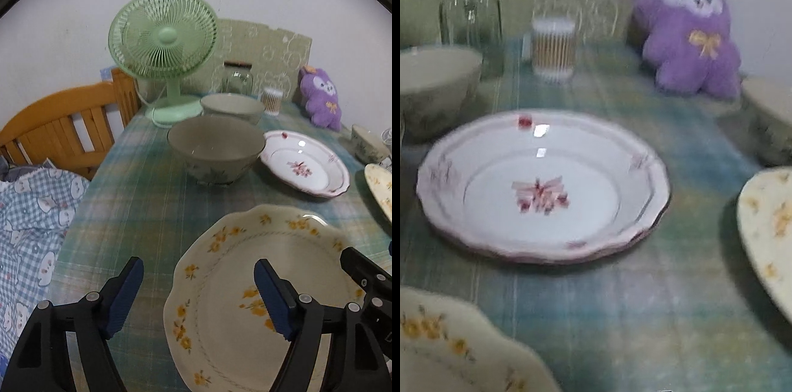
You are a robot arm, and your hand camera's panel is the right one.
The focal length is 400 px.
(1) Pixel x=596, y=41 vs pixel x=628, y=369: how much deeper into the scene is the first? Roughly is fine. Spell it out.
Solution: Forty centimetres.
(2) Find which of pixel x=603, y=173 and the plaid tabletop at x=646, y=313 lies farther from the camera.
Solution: Pixel x=603, y=173.
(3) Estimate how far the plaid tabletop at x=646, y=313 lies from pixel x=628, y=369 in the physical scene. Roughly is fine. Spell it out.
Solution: Four centimetres.
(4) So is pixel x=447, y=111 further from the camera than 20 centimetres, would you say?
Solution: Yes.
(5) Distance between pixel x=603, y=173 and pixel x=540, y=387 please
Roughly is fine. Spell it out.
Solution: Nineteen centimetres.
